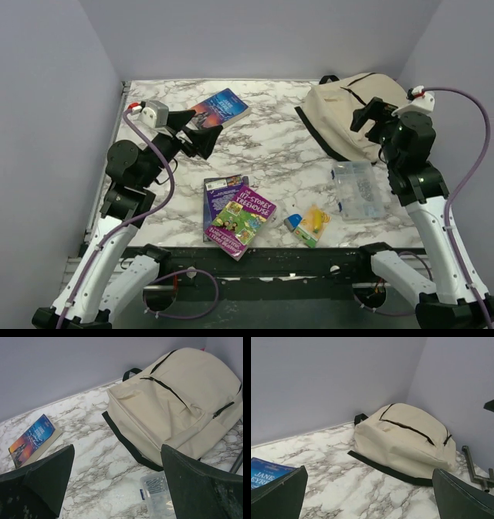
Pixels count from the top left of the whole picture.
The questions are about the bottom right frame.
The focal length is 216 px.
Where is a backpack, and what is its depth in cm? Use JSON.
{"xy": [404, 441], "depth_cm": 73.2}
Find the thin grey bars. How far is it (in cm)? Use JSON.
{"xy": [471, 469], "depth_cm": 79.3}
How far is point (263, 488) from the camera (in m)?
0.104
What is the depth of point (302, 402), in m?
0.692
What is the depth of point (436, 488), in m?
0.141
